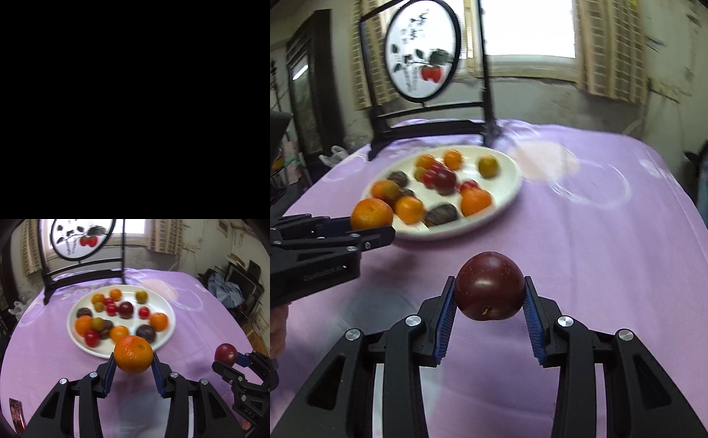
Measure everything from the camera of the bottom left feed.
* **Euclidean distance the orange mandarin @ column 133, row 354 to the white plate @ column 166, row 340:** 10.3 centimetres
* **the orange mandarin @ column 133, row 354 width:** 4.1 centimetres
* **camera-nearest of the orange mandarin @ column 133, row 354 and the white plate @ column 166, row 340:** The orange mandarin
